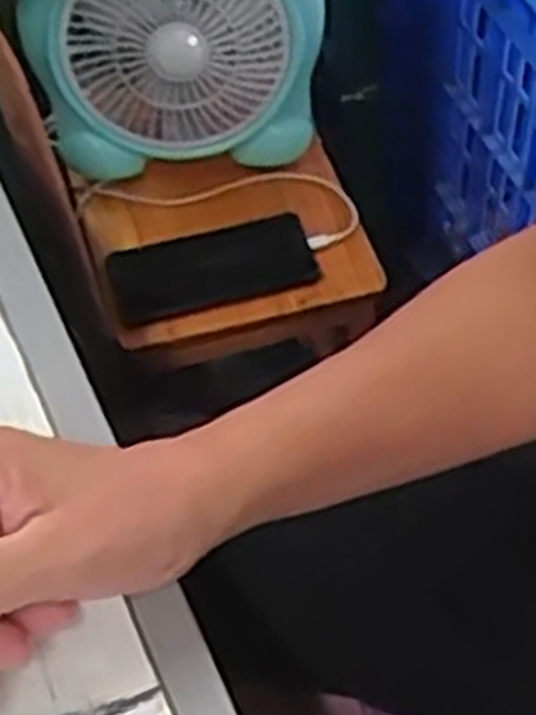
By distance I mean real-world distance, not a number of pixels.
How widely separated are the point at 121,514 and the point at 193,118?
64.0 centimetres

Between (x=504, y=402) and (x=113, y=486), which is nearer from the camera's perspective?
(x=113, y=486)

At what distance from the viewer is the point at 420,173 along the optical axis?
1180 mm

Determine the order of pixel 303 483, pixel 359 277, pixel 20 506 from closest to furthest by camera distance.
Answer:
pixel 20 506, pixel 303 483, pixel 359 277

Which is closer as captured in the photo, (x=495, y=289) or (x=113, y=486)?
(x=113, y=486)

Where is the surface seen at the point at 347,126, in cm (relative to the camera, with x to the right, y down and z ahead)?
(7.5, -21.9, 105.1)

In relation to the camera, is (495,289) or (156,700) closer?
(156,700)

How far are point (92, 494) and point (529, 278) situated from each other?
193 mm

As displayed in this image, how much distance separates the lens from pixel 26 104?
2.372ft

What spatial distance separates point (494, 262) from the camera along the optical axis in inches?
17.95

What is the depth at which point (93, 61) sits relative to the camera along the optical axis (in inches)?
36.05

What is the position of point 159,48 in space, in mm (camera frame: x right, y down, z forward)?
(-86, -248, 904)

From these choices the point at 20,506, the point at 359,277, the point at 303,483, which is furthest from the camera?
the point at 359,277

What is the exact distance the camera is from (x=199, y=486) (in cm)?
39.3

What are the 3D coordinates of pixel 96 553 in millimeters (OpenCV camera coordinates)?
(-53, 61, 356)

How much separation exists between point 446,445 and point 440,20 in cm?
72.2

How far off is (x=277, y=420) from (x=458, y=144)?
0.80 meters

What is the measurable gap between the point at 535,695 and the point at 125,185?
58.4 cm

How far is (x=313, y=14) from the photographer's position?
3.040ft

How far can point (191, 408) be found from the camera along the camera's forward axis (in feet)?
3.05

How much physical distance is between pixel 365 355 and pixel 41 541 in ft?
0.48

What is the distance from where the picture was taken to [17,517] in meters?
0.36

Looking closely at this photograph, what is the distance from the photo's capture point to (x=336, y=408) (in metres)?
0.42
